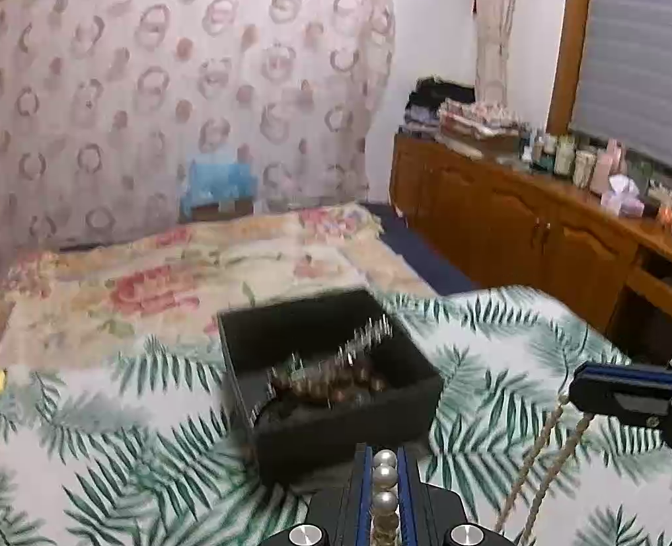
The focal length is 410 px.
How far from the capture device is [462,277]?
1.159 metres

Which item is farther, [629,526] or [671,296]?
[671,296]

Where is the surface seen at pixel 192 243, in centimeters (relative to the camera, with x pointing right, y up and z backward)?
(-47.1, 11.1, -128.6)

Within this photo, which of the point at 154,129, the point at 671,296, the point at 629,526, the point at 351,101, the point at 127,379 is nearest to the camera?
the point at 629,526

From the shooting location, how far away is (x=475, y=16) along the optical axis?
1971mm

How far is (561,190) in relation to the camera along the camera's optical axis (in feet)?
4.452

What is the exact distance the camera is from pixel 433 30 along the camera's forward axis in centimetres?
201.3

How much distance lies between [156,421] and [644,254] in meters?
1.350

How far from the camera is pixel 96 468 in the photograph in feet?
0.763

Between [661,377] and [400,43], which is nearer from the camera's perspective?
[661,377]

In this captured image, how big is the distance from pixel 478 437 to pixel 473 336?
13.6 cm

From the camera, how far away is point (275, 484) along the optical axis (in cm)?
23.5

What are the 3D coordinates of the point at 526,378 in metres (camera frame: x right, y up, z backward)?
(0.176, -0.093, -0.335)

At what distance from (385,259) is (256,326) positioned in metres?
0.941

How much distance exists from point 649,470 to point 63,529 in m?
0.451

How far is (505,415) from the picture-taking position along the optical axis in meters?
0.294

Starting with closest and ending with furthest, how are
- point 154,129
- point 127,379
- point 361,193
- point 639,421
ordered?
point 639,421, point 127,379, point 154,129, point 361,193

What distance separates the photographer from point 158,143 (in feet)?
5.919

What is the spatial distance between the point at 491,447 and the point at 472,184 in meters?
1.644

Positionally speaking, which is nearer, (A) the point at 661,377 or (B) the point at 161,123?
(A) the point at 661,377

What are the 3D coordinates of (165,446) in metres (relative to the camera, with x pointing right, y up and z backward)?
(-0.128, -0.118, -0.257)

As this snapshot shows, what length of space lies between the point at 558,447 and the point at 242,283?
36.37 inches

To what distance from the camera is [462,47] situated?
2.093 meters
